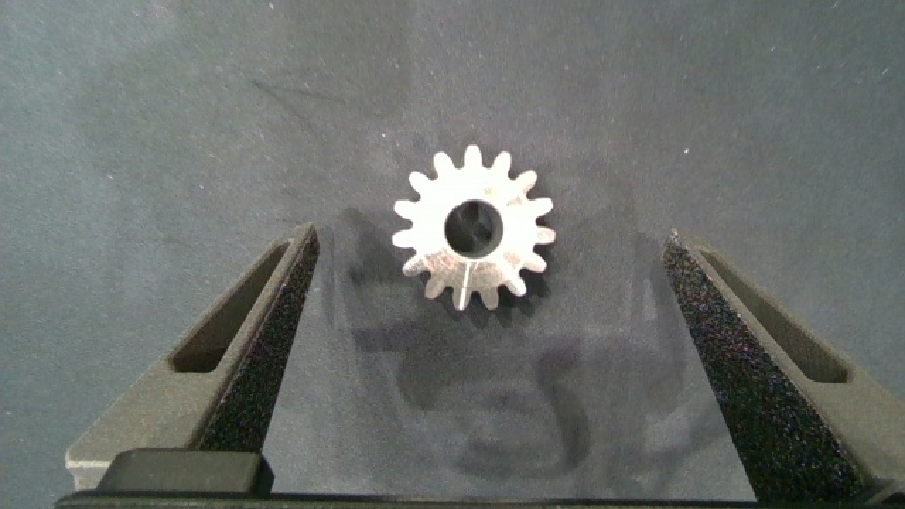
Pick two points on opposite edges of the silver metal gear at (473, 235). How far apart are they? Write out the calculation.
Physical size ≈ 3.7 cm
Endpoints: (469, 146), (476, 290)
Size in the image = √((476 - 469)² + (290 - 146)²) = 144 px
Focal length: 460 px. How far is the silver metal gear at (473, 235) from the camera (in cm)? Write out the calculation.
Distance = focal length × physical size / size in the image = 460 × 3.7 / 144 = 11.8 cm
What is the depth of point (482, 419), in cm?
14.9
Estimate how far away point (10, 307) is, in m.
0.14
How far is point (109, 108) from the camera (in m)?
0.13
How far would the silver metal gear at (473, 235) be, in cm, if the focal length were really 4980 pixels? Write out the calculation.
Distance = focal length × physical size / size in the image = 4980 × 3.7 / 144 = 128.0 cm
